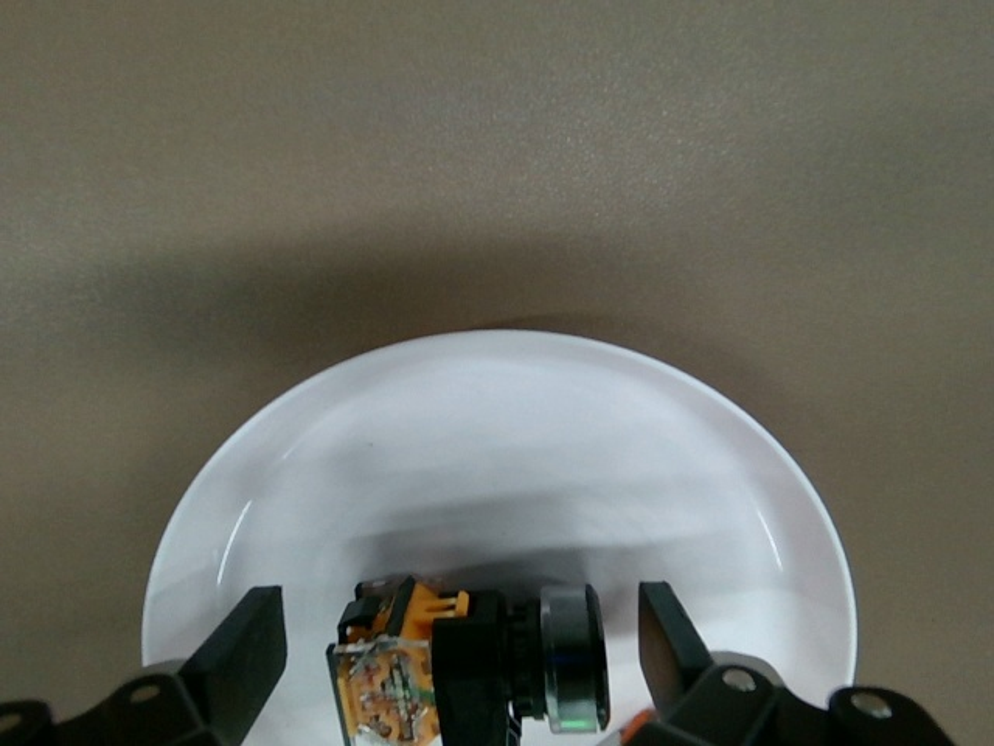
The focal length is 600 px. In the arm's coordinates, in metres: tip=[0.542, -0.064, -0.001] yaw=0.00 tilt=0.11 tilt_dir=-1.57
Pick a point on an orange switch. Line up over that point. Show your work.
Orange switch: pixel (468, 661)
Where the gripper would land: (460, 594)
Offset right in the image ≈ 0.003 m
Offset up in the image ≈ -0.006 m
Image right, in the arm's axes = (cos(yaw), sin(yaw)) = (cos(0.00), sin(0.00)) = (1.000, 0.000)
Image up, in the arm's axes = (-sin(yaw), cos(yaw)) = (0.000, 1.000)
Move = offset right × image right + offset up × image up = 0.003 × (1.000, 0.000) + (-0.006) × (0.000, 1.000) = (0.003, -0.006) m
Target = tip + move = (0.542, -0.064) + (0.003, -0.006) = (0.545, -0.070) m
Distance to move = √(0.003² + (-0.006)²) = 0.007 m
Lined up already (within 0.02 m)? 0.007 < 0.02, so yes
